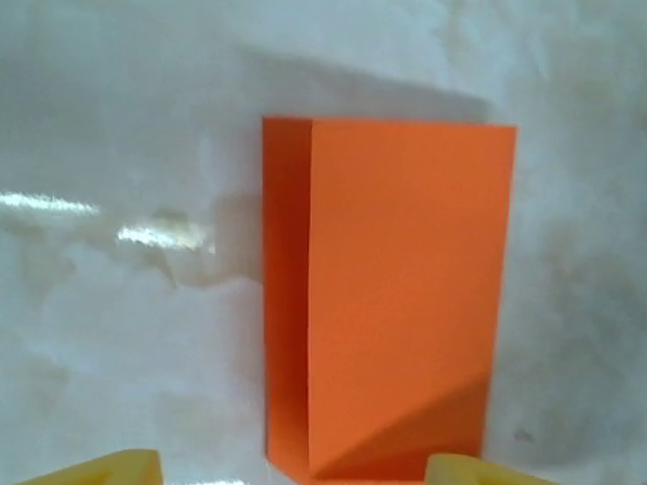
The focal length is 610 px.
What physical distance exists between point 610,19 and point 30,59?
0.744ft

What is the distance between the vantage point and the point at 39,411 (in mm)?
141

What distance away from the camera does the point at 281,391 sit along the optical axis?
0.177 metres

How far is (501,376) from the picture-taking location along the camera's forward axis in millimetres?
243

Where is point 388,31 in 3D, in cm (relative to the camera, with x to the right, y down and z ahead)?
(2.0, -6.5, 18.9)

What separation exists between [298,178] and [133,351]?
0.062m

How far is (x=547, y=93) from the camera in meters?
0.238

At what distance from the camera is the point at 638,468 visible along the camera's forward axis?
0.320 meters

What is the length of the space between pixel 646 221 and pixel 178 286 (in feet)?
0.766

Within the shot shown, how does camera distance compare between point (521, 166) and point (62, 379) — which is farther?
point (521, 166)

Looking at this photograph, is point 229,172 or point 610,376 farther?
point 610,376

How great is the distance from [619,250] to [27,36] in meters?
0.256

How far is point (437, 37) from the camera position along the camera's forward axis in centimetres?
20.1

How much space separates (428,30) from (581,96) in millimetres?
88

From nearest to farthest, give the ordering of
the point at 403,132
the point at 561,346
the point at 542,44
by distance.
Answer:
the point at 403,132 < the point at 542,44 < the point at 561,346

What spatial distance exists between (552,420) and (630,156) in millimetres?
122

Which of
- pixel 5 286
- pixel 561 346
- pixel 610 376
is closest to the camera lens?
pixel 5 286

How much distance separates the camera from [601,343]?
28.3 centimetres

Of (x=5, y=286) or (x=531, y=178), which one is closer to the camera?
(x=5, y=286)

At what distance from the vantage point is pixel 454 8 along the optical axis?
204 millimetres

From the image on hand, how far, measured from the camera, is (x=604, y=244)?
275 millimetres

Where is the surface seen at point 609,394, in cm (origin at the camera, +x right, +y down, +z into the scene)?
(13.5, 7.2, 29.3)

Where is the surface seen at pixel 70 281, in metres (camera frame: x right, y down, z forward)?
(-0.061, 0.009, 0.142)
